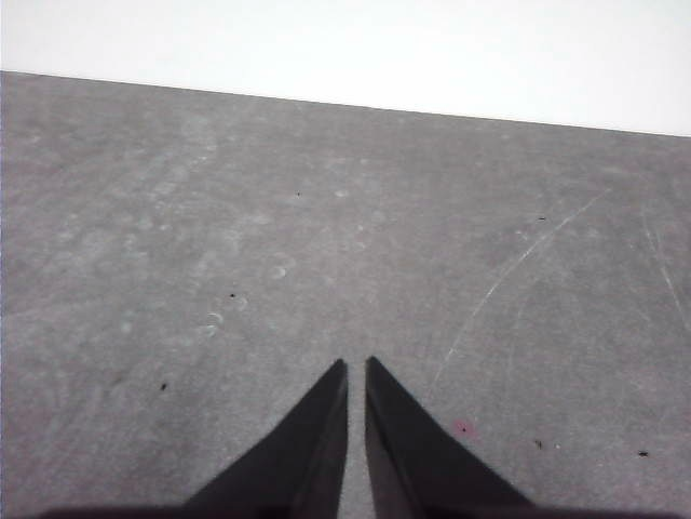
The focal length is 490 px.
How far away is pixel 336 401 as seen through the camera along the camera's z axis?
9.8 cm

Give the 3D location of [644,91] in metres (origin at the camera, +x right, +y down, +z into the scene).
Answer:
(0.380, -0.218, 0.640)

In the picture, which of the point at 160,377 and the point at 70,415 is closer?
the point at 70,415

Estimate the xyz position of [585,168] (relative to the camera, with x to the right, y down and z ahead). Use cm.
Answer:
(26.6, -10.3, 56.2)

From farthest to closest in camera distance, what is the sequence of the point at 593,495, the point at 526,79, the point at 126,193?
the point at 526,79 → the point at 126,193 → the point at 593,495

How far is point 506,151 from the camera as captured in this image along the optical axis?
586 millimetres

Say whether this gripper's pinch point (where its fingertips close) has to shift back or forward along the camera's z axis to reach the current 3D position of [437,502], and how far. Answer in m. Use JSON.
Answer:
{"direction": "back", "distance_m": 0.057}

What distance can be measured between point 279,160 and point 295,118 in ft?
0.44

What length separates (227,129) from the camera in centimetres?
57.7

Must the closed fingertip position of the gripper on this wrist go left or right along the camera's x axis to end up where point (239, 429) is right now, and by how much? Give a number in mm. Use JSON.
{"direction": "left", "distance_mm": 58}

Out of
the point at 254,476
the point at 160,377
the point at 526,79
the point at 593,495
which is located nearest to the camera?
the point at 254,476

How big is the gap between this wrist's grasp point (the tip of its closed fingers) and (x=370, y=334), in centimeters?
18.2

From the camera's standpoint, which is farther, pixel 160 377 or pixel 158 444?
pixel 160 377

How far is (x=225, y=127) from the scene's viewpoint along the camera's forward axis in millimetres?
579

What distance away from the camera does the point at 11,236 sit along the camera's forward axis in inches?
14.21

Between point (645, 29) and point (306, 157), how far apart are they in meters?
0.45

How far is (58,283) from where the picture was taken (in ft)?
1.05

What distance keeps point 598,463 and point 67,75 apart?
0.78 m

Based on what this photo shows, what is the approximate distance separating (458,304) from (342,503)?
163 mm

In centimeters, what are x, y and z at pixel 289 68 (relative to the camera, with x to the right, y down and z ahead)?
(-8.7, -25.6, 66.0)

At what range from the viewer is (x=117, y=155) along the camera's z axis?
0.49m

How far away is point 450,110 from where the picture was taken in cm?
67.5

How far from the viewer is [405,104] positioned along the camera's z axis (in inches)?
26.59

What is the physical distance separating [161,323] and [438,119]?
49.2 cm

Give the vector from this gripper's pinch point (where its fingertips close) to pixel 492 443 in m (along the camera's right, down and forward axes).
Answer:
(0.069, 0.064, 0.122)

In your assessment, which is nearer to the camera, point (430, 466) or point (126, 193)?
point (430, 466)

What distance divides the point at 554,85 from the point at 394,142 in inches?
9.53
